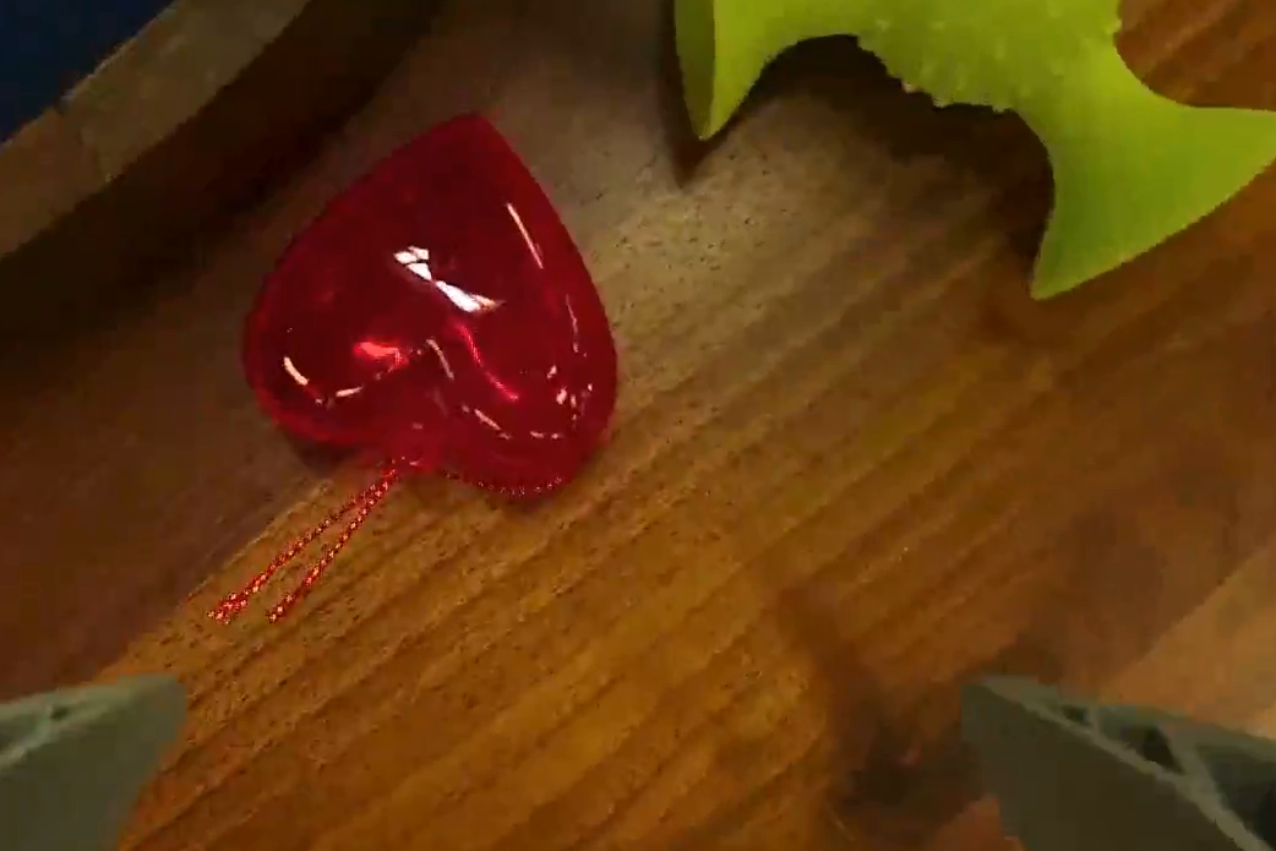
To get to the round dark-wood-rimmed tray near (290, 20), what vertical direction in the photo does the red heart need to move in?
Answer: Up.
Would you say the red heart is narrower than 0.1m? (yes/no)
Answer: Yes.
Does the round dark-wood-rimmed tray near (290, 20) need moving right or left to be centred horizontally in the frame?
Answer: Right.
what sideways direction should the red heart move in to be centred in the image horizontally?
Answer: Right.
